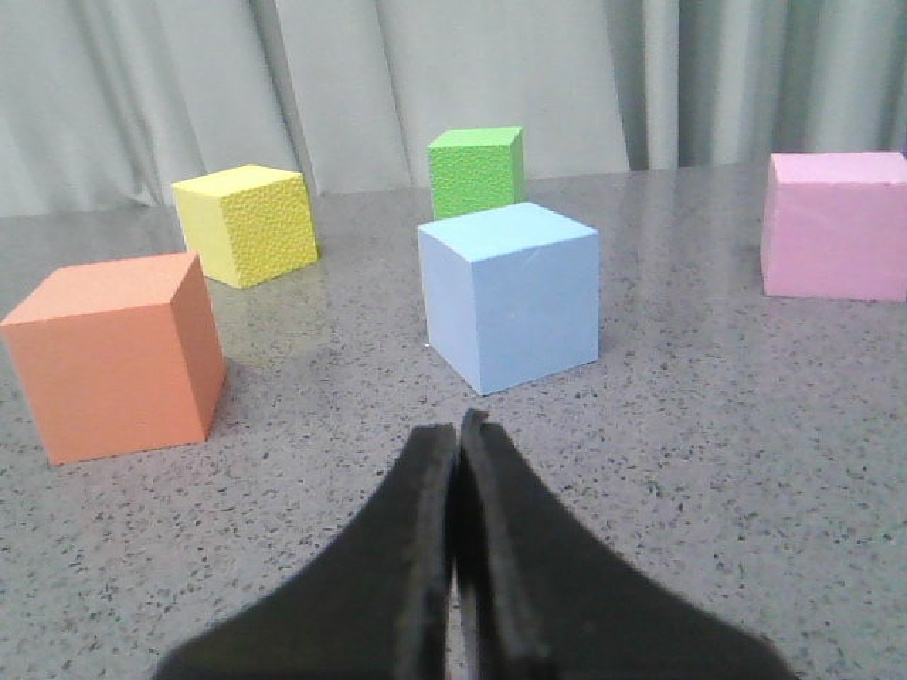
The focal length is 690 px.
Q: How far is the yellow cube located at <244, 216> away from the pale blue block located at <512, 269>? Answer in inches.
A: 8.4
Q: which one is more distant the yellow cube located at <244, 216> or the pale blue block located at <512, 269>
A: yellow cube
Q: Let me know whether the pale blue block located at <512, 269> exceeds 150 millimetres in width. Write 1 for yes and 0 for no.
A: 0
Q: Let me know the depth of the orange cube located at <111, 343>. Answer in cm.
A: 26.0
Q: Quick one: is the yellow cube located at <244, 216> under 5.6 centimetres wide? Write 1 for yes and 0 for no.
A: 0
